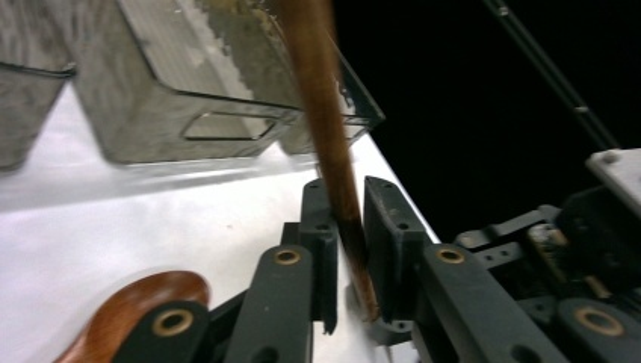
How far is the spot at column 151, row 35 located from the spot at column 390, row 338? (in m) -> 0.330 meters.
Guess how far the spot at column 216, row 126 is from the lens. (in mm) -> 240 millimeters.
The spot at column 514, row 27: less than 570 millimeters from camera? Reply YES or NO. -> NO.
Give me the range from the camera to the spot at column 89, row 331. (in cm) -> 14.9 centimeters.
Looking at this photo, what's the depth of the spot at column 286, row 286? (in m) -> 0.060 meters.
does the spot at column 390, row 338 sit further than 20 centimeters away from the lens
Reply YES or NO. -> NO.
